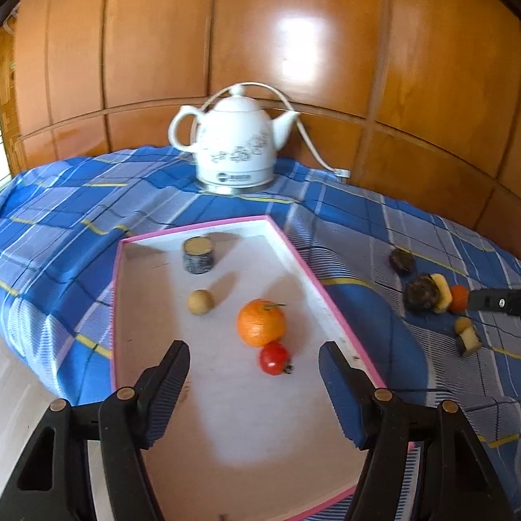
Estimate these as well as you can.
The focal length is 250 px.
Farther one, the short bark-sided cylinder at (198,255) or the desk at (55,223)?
the desk
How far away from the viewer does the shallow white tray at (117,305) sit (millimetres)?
202 millimetres
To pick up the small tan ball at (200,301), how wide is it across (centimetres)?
2.5 centimetres
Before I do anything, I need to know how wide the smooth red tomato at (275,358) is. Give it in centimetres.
2.4 centimetres
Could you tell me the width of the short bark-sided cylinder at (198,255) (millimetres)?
34 millimetres
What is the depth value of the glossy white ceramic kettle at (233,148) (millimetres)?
361 millimetres
